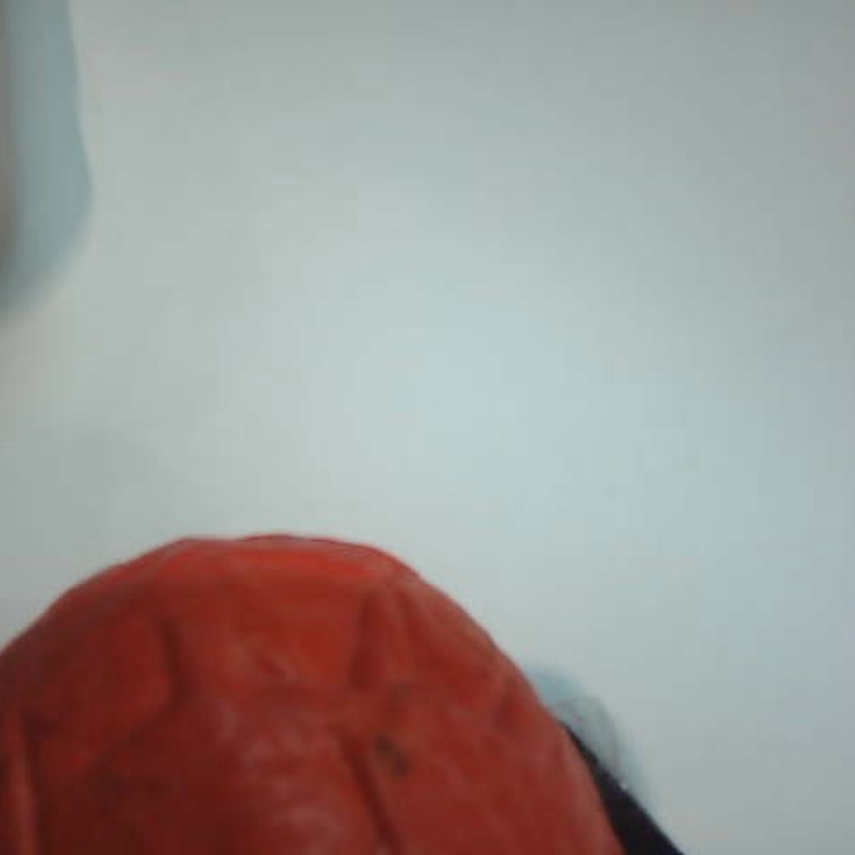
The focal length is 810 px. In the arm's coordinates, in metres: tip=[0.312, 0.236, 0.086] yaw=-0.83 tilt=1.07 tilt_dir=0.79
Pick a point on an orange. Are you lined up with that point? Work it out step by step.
Orange: at (243, 715)
Where the gripper would land if lowered vertically: (264, 740)
Gap right in the image ~ 0.002 m
Gap up in the image ~ -0.002 m
Image right, in the arm's axes = (cos(yaw), sin(yaw)) = (cos(-0.83), sin(-0.83)) = (0.675, -0.738)
Image up, in the arm's axes = (-sin(yaw), cos(yaw)) = (0.738, 0.675)
Move = gap right * image right + gap up * image up = 0.002 * (0.675, -0.738) + (-0.002) * (0.738, 0.675) = (0.000, -0.003) m
Goal = tip + move = (0.312, 0.236) + (0.000, -0.003) = (0.312, 0.233) m
Length of the move = sqrt(0.000**2 + (-0.003)**2) = 0.003 m
Lined up (within 0.02 m)? 0.003 < 0.02, so yes
